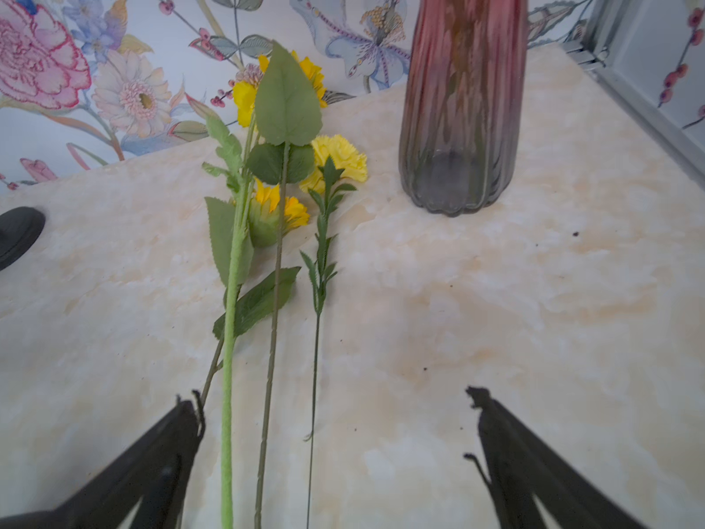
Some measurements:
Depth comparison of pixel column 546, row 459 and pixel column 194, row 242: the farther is pixel column 194, row 242.
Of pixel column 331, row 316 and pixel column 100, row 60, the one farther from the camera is pixel column 100, row 60.
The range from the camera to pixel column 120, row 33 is 35.7cm.
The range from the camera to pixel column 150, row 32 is 36.0cm.
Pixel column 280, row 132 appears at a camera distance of 30.9cm.
